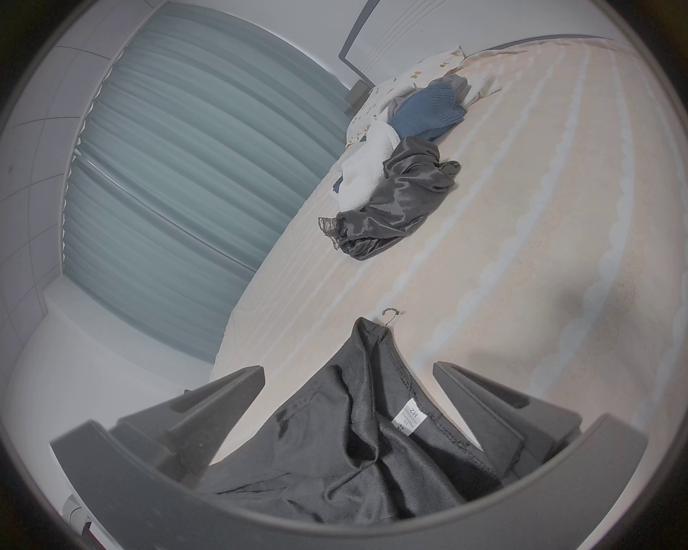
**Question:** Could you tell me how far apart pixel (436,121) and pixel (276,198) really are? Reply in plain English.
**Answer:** That's roughly 135.8 centimetres.

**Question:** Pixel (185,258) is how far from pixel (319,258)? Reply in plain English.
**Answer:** That's roughly 165.5 centimetres.

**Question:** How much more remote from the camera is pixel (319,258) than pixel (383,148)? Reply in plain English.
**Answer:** 17.7 centimetres farther.

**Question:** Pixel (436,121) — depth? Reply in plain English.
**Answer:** Maybe 24.3 centimetres.

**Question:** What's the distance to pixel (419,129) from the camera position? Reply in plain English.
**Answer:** Somewhere near 24.4 centimetres.

